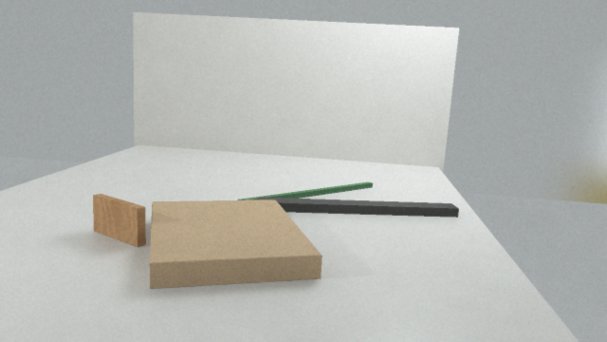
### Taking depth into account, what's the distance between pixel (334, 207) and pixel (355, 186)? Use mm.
165

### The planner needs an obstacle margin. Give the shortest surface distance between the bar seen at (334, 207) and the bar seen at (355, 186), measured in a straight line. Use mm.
7

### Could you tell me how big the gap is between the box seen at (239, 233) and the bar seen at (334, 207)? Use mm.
27

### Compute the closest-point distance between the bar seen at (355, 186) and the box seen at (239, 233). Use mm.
57

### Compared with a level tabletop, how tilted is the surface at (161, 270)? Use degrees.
90

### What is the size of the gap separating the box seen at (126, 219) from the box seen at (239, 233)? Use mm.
6

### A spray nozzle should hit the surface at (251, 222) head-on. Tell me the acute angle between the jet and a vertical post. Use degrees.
0

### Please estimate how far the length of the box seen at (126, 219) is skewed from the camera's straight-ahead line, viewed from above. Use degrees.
56

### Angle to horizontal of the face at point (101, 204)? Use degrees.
90

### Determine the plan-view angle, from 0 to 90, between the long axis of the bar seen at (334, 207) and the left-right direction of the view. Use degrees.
5

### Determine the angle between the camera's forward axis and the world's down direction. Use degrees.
79

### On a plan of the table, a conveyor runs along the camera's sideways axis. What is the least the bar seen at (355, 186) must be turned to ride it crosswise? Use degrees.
50

